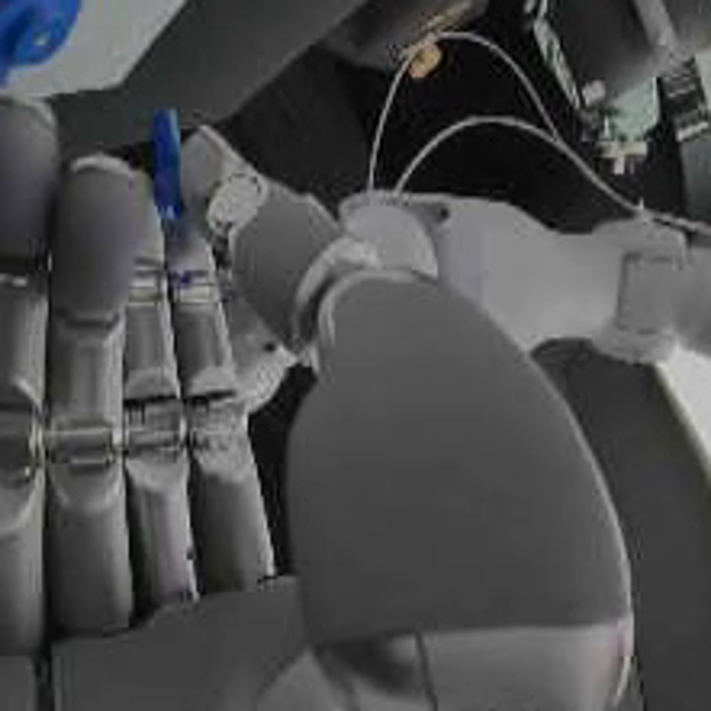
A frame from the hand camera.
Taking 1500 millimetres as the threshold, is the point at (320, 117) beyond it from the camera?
yes
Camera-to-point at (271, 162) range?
approximately 1502 millimetres
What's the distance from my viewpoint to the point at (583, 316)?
approximately 361 millimetres
